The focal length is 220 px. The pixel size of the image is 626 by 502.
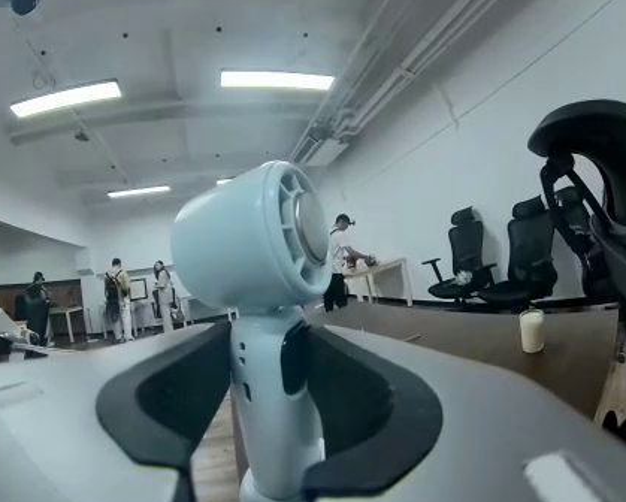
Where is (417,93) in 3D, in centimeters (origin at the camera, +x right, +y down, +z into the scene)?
(149.3, -202.7, 252.5)

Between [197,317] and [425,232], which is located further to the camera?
[197,317]

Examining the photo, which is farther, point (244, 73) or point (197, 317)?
point (197, 317)

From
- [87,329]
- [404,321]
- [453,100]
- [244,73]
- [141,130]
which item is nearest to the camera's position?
[404,321]

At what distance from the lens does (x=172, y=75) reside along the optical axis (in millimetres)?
2010

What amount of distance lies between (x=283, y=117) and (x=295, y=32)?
1.330m

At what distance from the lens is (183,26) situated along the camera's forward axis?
1.434 meters

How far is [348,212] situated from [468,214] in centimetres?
252.7

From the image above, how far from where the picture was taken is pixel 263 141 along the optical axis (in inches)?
157.81

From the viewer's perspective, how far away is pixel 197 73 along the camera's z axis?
2.147 metres

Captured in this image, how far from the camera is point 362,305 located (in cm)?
134.4

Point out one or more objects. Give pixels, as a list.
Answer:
- fan (244, 236)

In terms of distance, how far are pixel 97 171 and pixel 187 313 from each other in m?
3.773

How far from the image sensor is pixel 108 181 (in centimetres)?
327.8

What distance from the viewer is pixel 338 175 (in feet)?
15.282

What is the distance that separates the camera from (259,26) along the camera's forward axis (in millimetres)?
1773

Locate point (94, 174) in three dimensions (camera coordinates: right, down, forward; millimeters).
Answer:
(-4412, -1436, 3125)

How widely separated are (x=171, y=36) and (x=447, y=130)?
340.7cm
